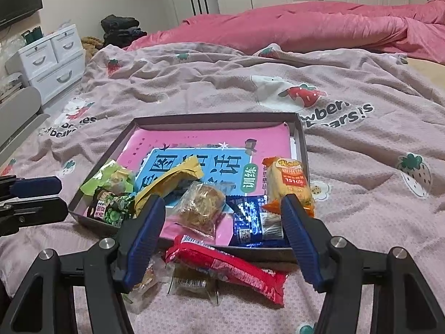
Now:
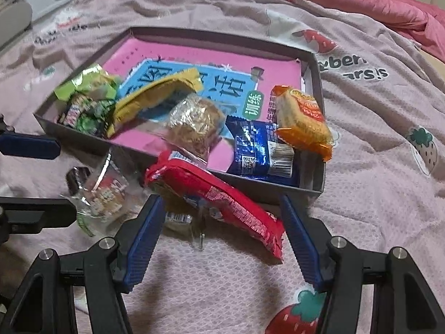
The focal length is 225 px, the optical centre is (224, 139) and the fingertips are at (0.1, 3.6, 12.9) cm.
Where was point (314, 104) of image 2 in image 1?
[298, 169]
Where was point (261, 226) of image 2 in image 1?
[259, 282]
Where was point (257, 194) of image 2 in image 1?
[255, 257]
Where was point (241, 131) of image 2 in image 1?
[237, 209]
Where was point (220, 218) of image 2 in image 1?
[227, 280]
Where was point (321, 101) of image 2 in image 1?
[306, 163]
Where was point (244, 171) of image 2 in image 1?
[242, 241]
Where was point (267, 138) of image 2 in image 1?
[259, 210]
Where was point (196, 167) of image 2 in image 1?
[202, 246]
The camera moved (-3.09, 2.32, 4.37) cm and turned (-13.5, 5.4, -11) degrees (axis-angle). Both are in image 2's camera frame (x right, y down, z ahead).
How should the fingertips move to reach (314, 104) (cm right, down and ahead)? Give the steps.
Same point in image 1: (298, 169)
Lens distortion: too large to triangulate
Estimated depth ≈ 20.4 cm
Right of the camera ≈ 8.8 cm
Down from the camera ≈ -3.4 cm
From the fingertips = (right, down, depth) - fingertips = (8.8, -3.4, 20.4) - (0.1, 3.6, 12.9) = (8.7, -7.0, 7.5) cm
If I closed now, would that point be between the fingertips? no
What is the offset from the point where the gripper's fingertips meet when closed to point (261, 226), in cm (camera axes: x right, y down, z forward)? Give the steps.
Same point in image 1: (259, 282)
Lens distortion: large, but it mostly cancels out here
Corrected for the turn = (259, 282) rotated by (13.5, -5.4, 11) degrees = (215, 218)
Disparity in x = 215 - 261 = -46 px
Pixels from centre = 215 - 224 = -9 px
Depth = (focal length · move right - pixels from centre · move ahead) / disparity = (225 · (-3.09) - (-9) · 4.37) / (-46) = (-695.25 - (-39.33)) / (-46) = -655.92 / (-46) = 14.3 cm
Right of the camera ≈ 2.6 cm
Down from the camera ≈ 5.9 cm
From the fingertips = (right, down, depth) - fingertips = (2.6, 5.9, 14.3) - (0.1, 3.6, 12.9) = (2.5, 2.3, 1.4) cm
If I closed now, would that point be between the fingertips? no
